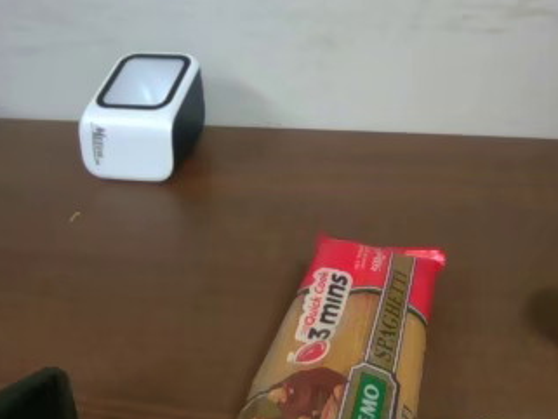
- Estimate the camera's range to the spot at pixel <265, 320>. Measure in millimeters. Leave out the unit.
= 370
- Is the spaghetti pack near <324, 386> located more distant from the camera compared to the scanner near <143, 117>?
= no
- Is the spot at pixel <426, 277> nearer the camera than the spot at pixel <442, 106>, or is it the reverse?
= spot at pixel <426, 277>
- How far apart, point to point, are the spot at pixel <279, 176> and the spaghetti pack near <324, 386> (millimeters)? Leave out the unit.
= 297
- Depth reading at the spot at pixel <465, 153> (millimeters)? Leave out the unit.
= 564
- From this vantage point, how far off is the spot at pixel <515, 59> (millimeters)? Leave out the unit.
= 546
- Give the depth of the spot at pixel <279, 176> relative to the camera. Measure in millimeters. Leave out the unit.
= 541
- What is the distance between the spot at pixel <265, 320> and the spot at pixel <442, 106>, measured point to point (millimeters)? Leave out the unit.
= 341
